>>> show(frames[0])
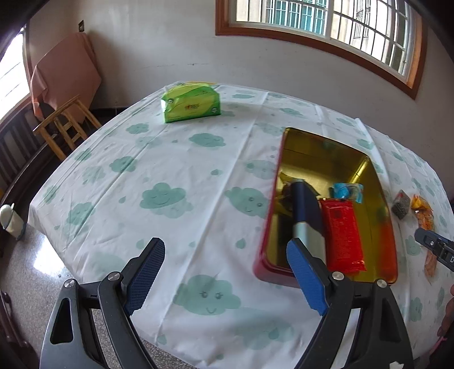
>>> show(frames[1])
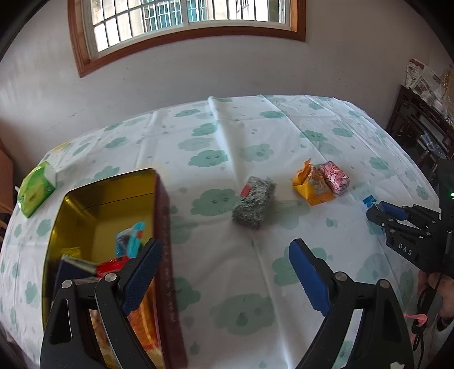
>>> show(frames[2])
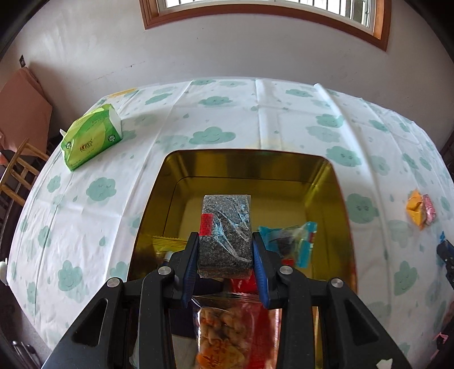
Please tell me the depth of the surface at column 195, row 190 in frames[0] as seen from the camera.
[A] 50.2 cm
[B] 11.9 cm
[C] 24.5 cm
[C]
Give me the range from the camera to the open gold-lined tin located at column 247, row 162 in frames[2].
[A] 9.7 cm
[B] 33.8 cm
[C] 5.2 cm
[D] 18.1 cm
[D]
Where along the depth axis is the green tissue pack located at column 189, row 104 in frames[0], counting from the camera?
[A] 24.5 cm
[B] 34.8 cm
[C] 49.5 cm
[B]
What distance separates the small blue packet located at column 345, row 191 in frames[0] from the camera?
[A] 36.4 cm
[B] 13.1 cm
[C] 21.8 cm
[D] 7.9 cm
[C]
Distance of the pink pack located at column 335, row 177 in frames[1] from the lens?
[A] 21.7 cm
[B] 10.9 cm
[A]
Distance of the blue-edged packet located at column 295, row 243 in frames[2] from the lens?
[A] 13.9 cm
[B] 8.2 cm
[A]
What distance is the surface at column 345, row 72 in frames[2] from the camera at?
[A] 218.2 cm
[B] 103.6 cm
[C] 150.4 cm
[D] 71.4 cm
[D]
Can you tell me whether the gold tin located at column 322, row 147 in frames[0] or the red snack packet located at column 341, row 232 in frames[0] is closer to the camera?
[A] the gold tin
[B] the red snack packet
[B]
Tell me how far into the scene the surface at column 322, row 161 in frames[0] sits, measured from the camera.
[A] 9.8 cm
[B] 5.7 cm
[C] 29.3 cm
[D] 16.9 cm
[C]
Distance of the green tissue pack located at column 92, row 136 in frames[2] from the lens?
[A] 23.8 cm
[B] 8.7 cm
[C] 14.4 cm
[A]
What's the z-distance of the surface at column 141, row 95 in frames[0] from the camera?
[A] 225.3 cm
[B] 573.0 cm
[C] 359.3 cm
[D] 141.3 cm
[D]
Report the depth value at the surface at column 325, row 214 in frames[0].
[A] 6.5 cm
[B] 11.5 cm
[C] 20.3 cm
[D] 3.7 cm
[C]
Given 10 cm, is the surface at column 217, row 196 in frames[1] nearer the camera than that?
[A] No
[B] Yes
[A]
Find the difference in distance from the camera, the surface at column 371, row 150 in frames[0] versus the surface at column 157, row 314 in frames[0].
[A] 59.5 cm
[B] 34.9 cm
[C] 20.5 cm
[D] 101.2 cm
[C]
